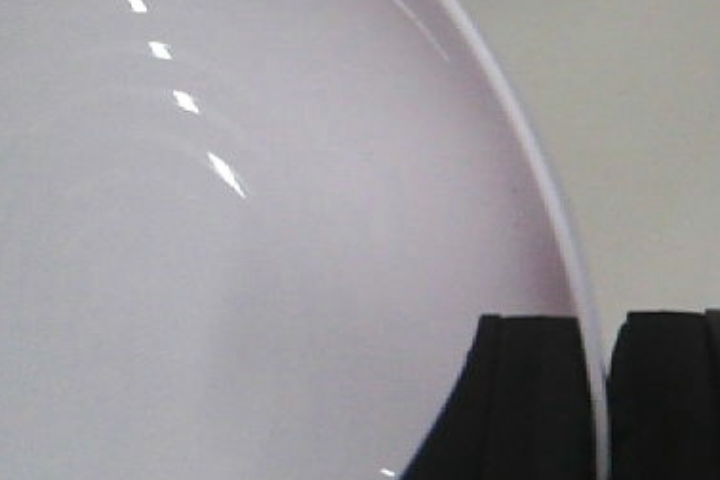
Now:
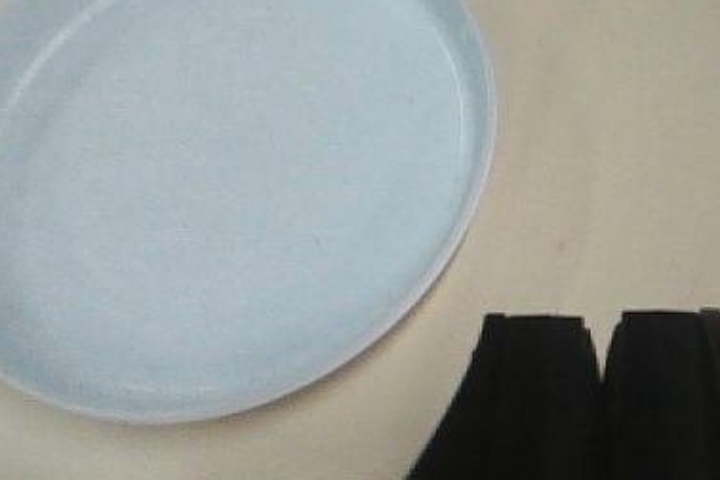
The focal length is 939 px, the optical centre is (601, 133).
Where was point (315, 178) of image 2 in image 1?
out of view
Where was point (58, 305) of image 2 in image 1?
hidden
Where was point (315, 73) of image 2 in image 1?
out of view
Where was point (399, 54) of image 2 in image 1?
out of view
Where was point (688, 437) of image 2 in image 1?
on the gripper
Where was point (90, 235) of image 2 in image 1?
[630, 277]
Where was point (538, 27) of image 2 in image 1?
out of view
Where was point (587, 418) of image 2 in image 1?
on the gripper
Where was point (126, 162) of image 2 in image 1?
[649, 212]
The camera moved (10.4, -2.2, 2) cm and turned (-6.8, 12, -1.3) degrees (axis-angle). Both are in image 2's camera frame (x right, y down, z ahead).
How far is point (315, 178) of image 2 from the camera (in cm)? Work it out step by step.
Same point in image 1: out of view, so can't triangulate
Estimated depth: about 31.0 cm
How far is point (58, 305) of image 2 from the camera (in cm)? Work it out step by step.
Same point in image 1: hidden, so can't triangulate
Estimated depth: about 28.9 cm
